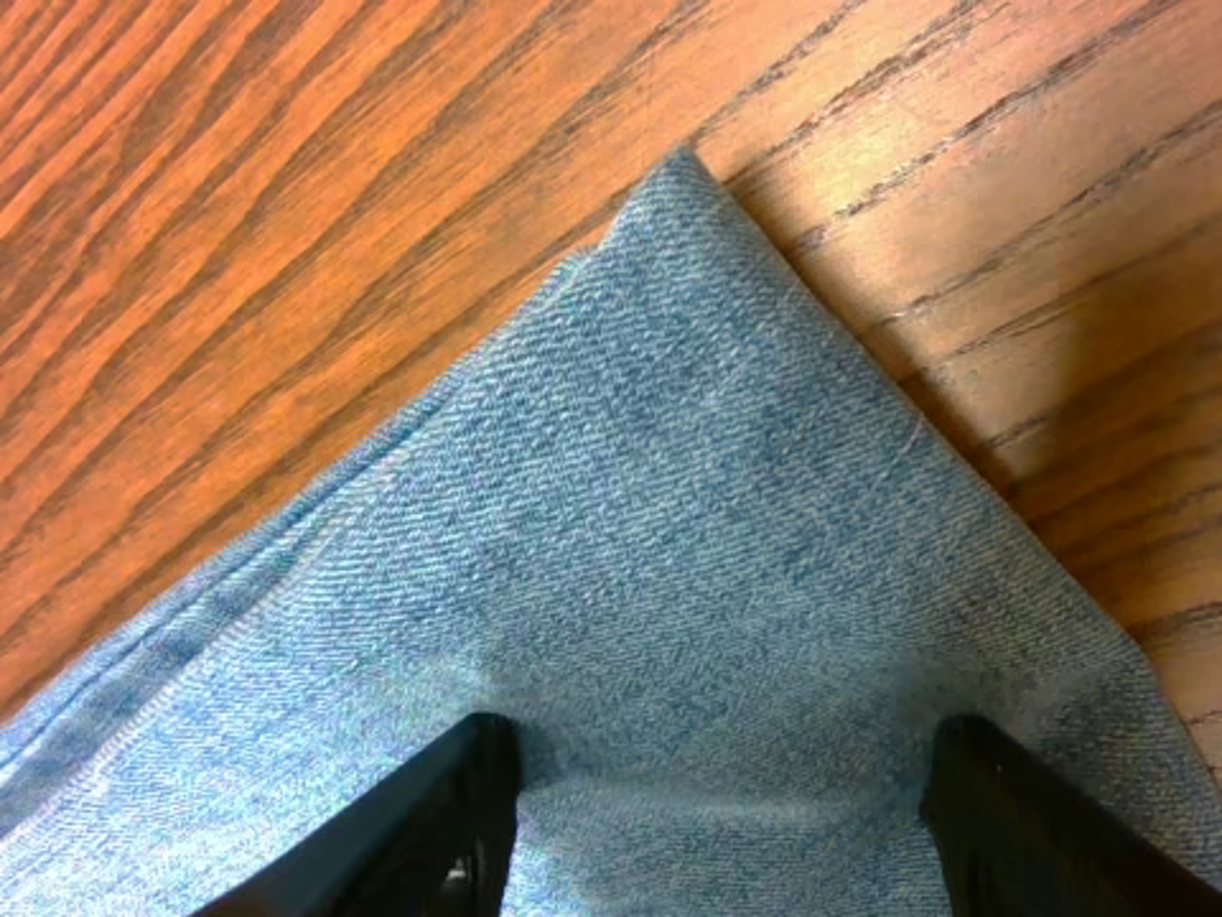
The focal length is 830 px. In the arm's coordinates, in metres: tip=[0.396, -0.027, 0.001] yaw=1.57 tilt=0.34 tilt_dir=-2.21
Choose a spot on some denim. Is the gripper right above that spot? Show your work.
Denim: pixel (663, 548)
Where the gripper would land: (737, 730)
Gap right in the image ≈ -0.009 m
Gap up in the image ≈ 0.022 m
Image right, in the arm's axes = (cos(yaw), sin(yaw)) = (cos(1.57), sin(1.57)) = (0.001, 1.000)
Image up, in the arm's axes = (-sin(yaw), cos(yaw)) = (-1.000, 0.001)
Move = gap right × image right + gap up × image up = -0.009 × (0.001, 1.000) + 0.022 × (-1.000, 0.001) = (-0.022, -0.009) m
New position = tip + move = (0.396, -0.027) + (-0.022, -0.009) = (0.374, -0.036) m
Distance to move = √((-0.022)² + (-0.009)²) = 0.024 m
Lined up (within 0.02 m)? 0.024 ≥ 0.02, so no
